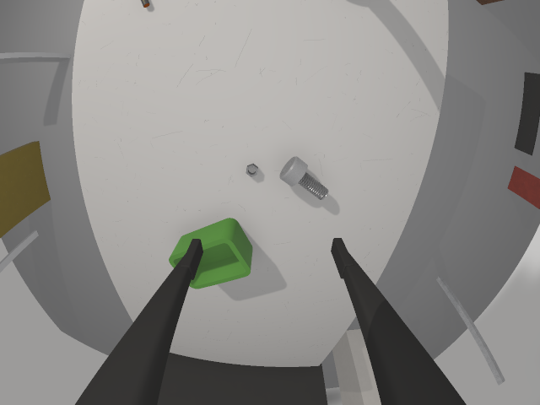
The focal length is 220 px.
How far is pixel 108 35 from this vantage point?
0.203 metres

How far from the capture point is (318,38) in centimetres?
22.7

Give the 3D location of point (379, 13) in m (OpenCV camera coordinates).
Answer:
(0.158, -0.274, 0.201)

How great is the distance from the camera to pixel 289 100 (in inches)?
10.55

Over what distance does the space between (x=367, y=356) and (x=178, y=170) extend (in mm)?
2392

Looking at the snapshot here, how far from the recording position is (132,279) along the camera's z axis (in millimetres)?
424

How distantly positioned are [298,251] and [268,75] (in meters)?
0.289

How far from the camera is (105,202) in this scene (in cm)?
33.3

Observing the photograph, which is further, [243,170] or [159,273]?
[159,273]

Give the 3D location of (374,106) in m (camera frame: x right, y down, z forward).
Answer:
(0.150, -0.138, 0.267)

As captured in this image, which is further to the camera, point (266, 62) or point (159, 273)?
point (159, 273)

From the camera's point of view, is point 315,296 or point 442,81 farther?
point 315,296

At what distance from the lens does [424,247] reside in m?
1.493

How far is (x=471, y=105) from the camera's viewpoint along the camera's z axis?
3.161 ft

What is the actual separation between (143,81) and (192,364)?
82.2 cm

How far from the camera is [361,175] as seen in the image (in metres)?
0.314

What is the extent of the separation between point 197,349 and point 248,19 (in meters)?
0.831

